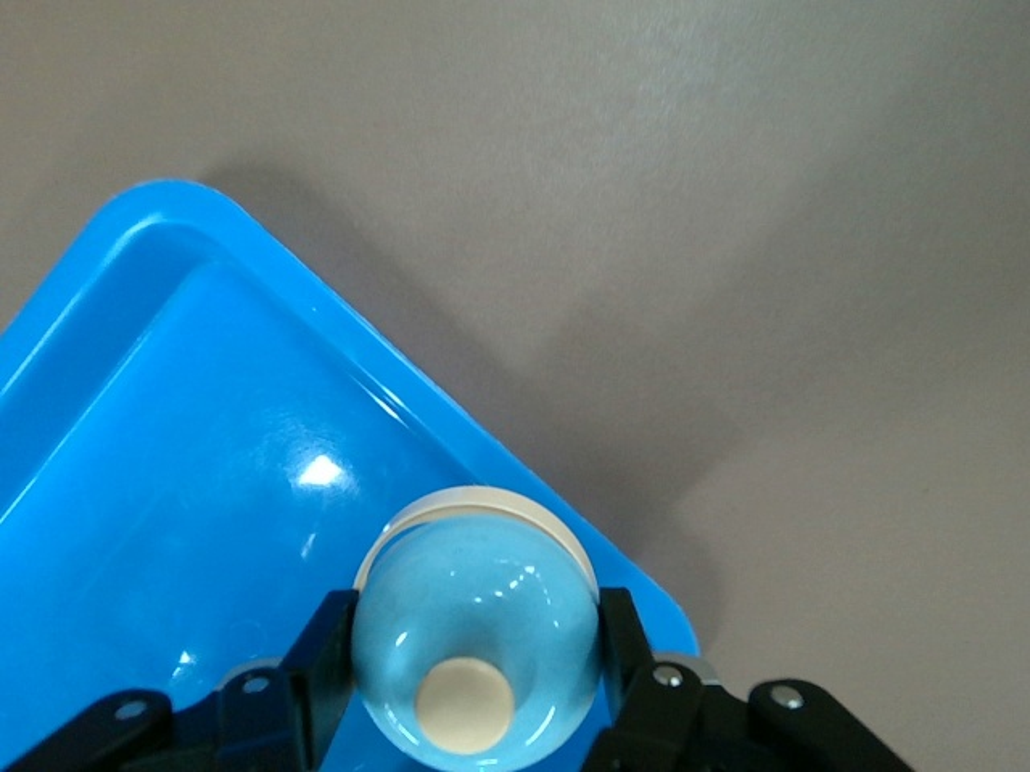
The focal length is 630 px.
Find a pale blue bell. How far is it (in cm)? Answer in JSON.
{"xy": [472, 636], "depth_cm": 12.6}
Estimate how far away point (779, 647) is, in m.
0.245
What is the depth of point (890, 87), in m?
0.216
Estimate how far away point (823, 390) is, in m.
0.231
